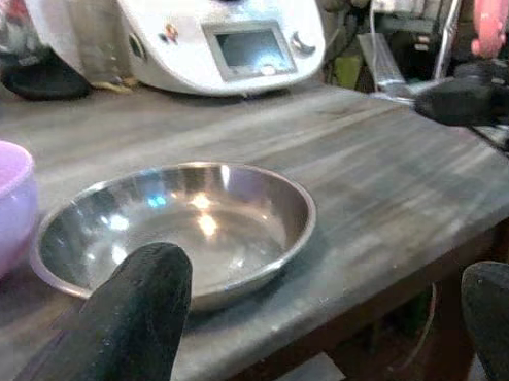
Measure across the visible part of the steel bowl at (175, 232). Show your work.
Real span: about 14.8 cm
Edges: (45, 217), (302, 247)
Apparent span = sqrt((302 - 45)^2 + (247 - 217)^2) = 259 px
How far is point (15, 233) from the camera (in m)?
0.208
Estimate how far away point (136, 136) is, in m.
0.461
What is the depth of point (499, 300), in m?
0.085
